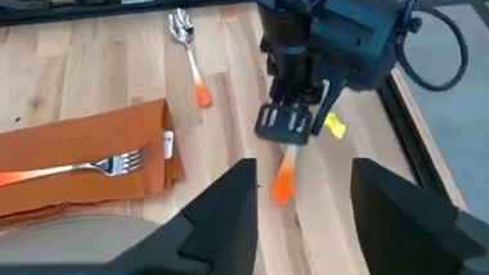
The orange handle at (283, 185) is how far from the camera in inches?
17.7
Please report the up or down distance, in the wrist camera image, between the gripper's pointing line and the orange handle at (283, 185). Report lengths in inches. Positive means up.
-7.1
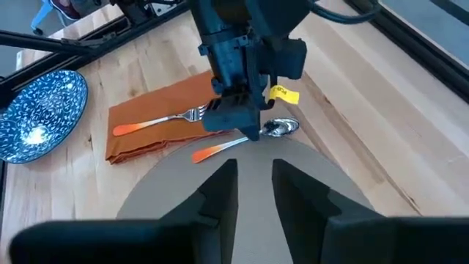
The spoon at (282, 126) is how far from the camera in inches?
14.1
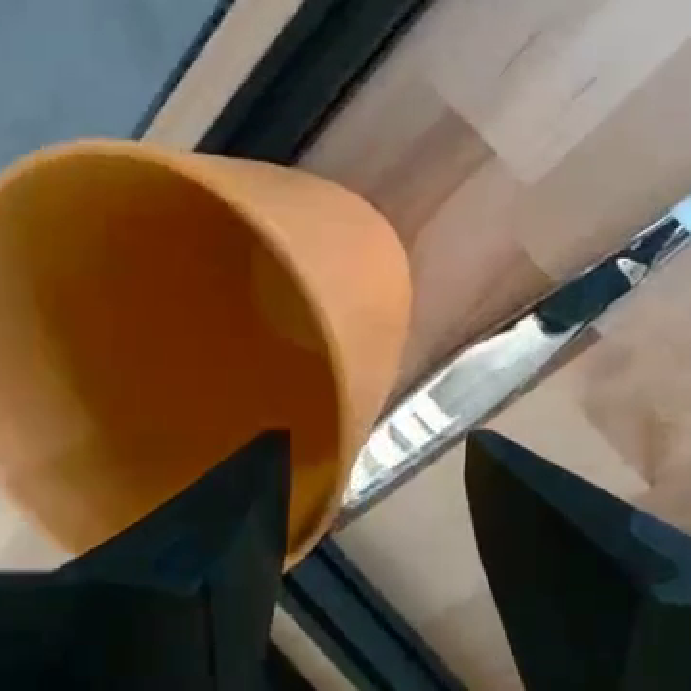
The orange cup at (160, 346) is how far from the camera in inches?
6.0
